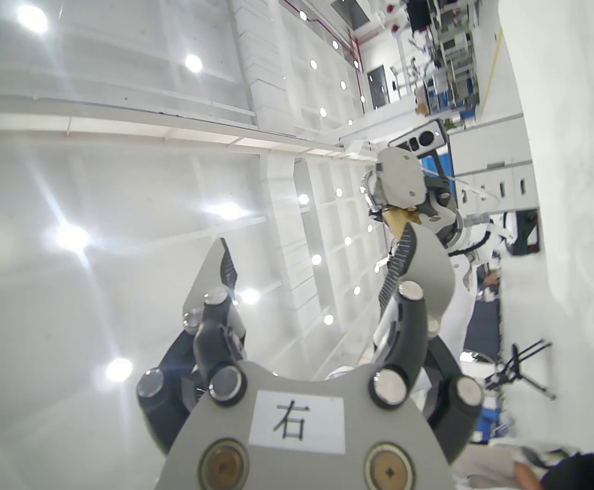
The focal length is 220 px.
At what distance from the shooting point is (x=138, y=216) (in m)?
2.684

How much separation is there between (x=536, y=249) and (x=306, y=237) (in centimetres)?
347.4

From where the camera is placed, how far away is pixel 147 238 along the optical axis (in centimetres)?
273.7

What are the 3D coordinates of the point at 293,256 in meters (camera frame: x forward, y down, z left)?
(4.248, 0.382, 0.101)

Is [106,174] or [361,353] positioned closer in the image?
[106,174]

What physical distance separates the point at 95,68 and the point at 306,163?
3486 millimetres

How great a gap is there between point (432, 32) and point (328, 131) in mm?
2532

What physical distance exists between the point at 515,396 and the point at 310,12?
27.530 feet

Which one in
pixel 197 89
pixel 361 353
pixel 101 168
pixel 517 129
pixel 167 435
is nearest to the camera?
pixel 167 435

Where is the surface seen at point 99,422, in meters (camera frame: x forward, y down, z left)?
(2.208, 2.074, 2.247)

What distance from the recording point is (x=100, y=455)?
2143 mm

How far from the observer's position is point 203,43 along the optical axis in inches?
132.79

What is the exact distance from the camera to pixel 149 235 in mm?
2760

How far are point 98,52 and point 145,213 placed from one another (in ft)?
6.641

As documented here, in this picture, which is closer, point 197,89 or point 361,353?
point 197,89

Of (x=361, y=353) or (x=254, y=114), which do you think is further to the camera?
(x=361, y=353)

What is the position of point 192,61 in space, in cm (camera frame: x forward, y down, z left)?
(320.9, -265.0, 163.4)

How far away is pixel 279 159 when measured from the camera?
13.555ft

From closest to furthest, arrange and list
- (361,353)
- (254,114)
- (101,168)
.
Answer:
1. (101,168)
2. (254,114)
3. (361,353)

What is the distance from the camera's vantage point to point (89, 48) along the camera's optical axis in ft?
7.593

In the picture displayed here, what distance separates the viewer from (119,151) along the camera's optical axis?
2.558 metres

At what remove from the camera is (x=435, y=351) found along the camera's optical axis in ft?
0.253

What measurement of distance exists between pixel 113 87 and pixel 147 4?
1.458 metres
